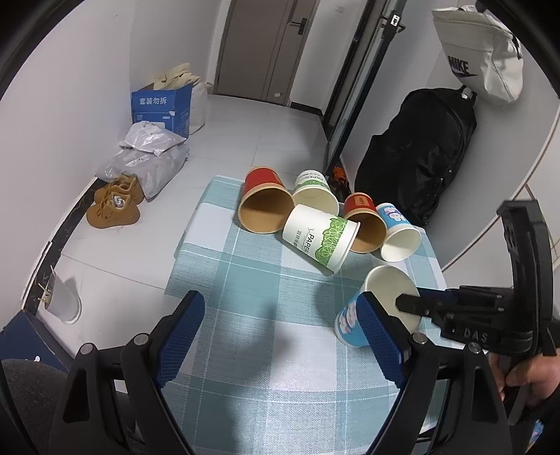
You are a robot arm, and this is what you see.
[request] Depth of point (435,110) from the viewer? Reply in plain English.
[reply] Point (435,110) sits about 0.335 metres away.
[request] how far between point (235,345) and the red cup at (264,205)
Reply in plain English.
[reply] 0.198 metres
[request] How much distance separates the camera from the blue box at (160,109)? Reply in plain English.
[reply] Somewhere near 0.827 metres.
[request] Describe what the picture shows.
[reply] A black robotic hand is by a paper cup on a table with a checked cloth, with more paper cups lying nearby and bags, shoes and a door in the background.
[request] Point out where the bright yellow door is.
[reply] The door at the back of the room is grey-brown, not bright yellow.
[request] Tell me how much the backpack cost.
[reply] Can't tell from the photo.
